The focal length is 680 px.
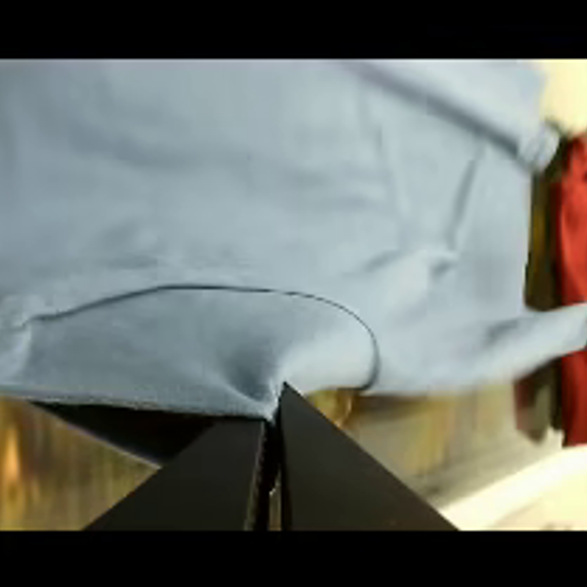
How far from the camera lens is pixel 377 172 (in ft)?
1.701

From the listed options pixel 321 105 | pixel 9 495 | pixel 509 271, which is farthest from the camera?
pixel 509 271

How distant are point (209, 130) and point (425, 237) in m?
0.237

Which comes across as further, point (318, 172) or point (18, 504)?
point (318, 172)

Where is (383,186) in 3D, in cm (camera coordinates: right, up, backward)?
(6.9, 8.2, -52.5)

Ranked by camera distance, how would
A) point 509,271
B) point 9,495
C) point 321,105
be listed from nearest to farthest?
point 9,495 → point 321,105 → point 509,271

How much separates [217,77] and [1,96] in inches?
5.24

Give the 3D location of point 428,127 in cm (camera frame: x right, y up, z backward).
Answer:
(11.1, 13.7, -56.3)

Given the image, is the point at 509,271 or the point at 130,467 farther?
the point at 509,271

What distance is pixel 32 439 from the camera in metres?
0.321

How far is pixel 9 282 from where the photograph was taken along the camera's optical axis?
0.312m

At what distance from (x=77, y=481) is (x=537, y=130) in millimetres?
543

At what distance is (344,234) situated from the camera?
49.1cm

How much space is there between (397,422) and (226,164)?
273 millimetres

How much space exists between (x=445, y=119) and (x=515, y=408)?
13.39 inches

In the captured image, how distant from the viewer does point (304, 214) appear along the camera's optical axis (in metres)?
0.463

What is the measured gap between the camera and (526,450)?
0.766m

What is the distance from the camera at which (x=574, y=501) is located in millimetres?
887

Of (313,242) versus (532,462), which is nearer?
(313,242)

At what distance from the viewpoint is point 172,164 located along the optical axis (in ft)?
1.259

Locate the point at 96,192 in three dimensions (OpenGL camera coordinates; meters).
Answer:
(-0.103, 0.053, -0.351)

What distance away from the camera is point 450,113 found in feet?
1.892

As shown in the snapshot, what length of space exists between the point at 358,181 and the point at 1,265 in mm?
274
